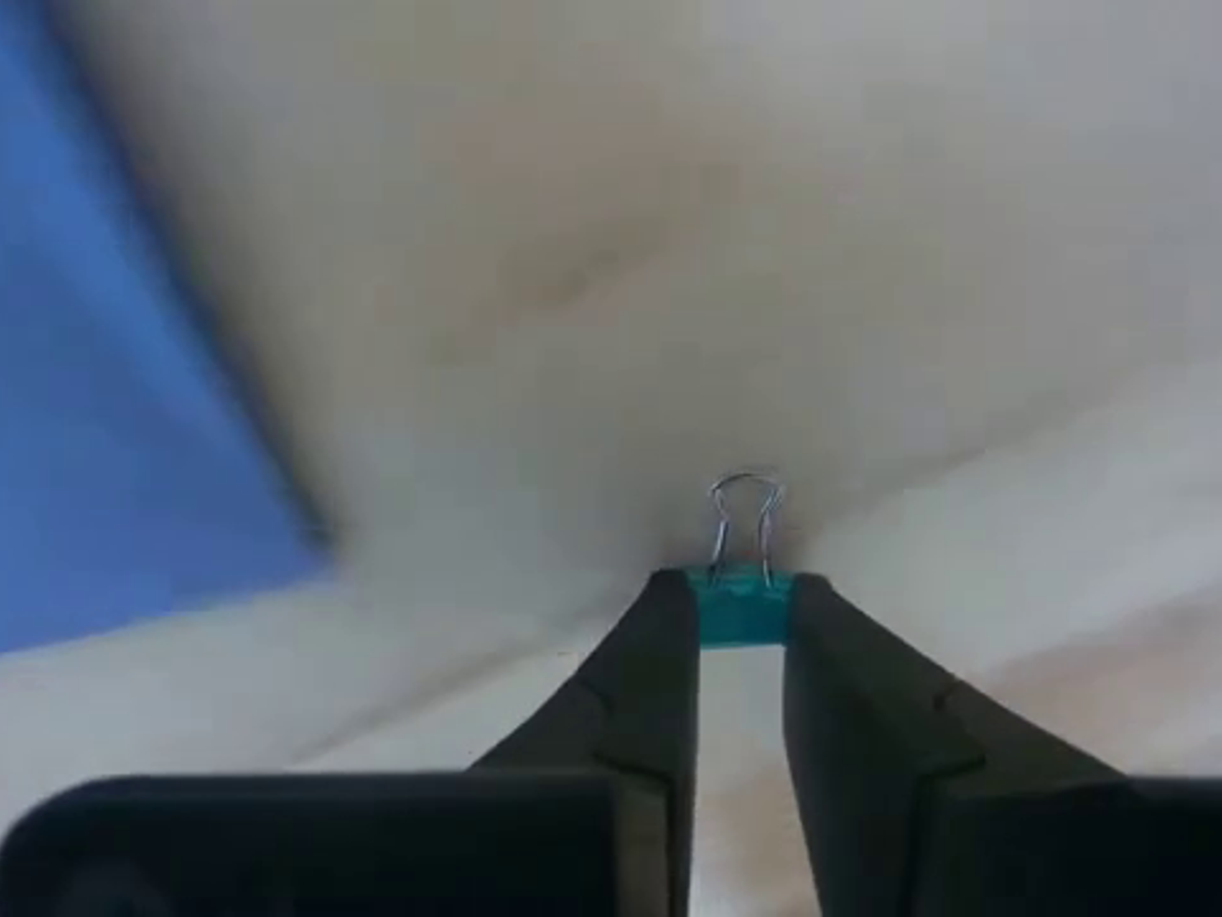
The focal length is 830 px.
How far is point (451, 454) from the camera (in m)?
0.093
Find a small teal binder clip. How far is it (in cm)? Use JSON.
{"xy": [742, 594], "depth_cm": 10.4}
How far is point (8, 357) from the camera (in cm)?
7.5
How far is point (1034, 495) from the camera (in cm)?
11.0
